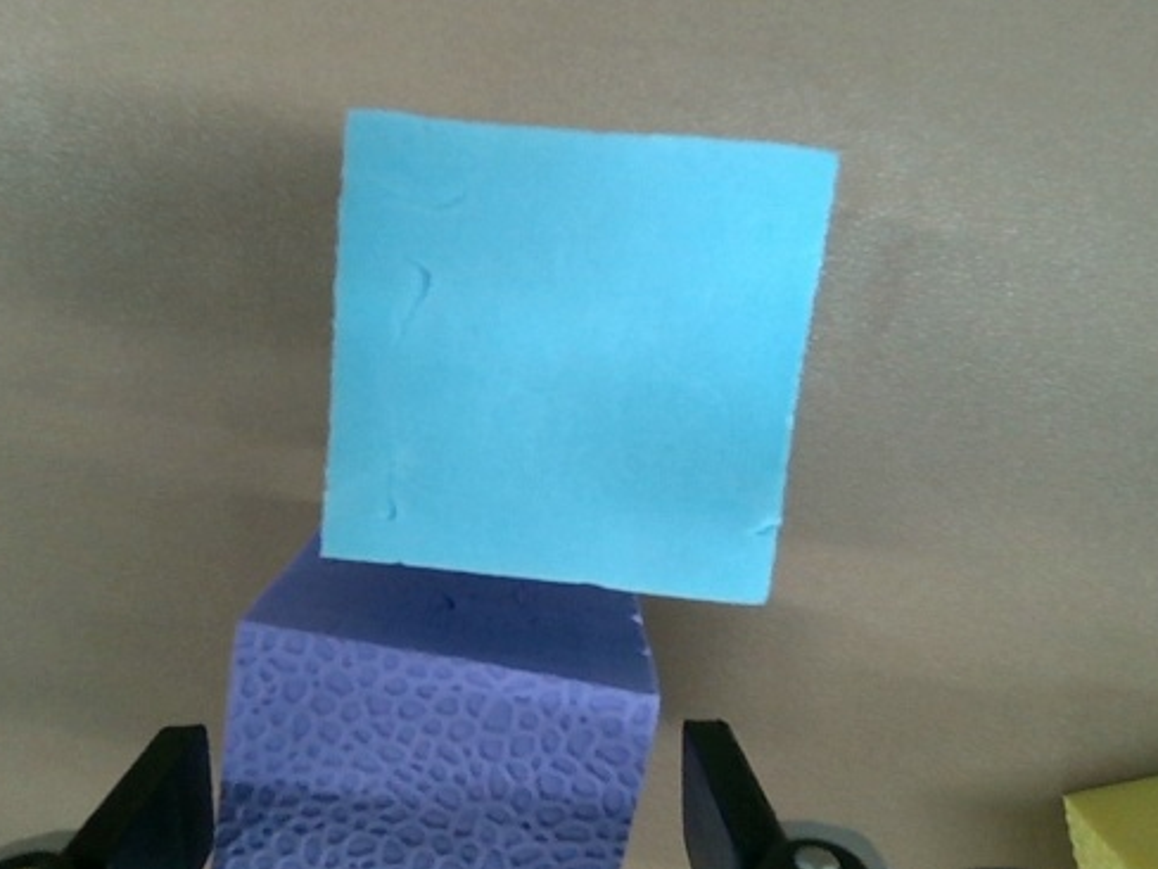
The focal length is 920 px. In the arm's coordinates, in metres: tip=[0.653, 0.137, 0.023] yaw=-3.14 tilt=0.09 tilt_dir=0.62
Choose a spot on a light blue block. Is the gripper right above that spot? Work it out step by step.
Light blue block: at (577, 309)
Where the gripper would land: (446, 748)
Offset right in the picture ~ 0.023 m
Offset up in the picture ~ 0.080 m
Picture right, in the arm's axes = (cos(yaw), sin(yaw)) = (cos(-3.14), sin(-3.14)) = (-1.000, -0.002)
Picture up, in the arm's axes = (-sin(yaw), cos(yaw)) = (0.002, -1.000)
Move = offset right * picture right + offset up * picture up = 0.023 * (-1.000, -0.002) + 0.080 * (0.002, -1.000) = (-0.023, -0.080) m
Target = tip + move = (0.653, 0.137) + (-0.023, -0.080) = (0.630, 0.057) m
Length of the move = sqrt((-0.023)**2 + (-0.080)**2) = 0.083 m
Lined up (within 0.02 m)? 0.083 >= 0.02, so no
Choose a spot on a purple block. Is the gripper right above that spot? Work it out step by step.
Purple block: at (440, 732)
Where the gripper would land: (446, 748)
Offset right in the picture ~ 0.004 m
Offset up in the picture ~ 0.021 m
Picture right, in the arm's axes = (cos(yaw), sin(yaw)) = (cos(-3.14), sin(-3.14)) = (-1.000, -0.002)
Picture up, in the arm's axes = (-sin(yaw), cos(yaw)) = (0.002, -1.000)
Move = offset right * picture right + offset up * picture up = 0.004 * (-1.000, -0.002) + 0.021 * (0.002, -1.000) = (-0.004, -0.021) m
Target = tip + move = (0.653, 0.137) + (-0.004, -0.021) = (0.649, 0.116) m
Length of the move = sqrt((-0.004)**2 + (-0.021)**2) = 0.021 m
Lined up (within 0.02 m)? 0.021 >= 0.02, so no
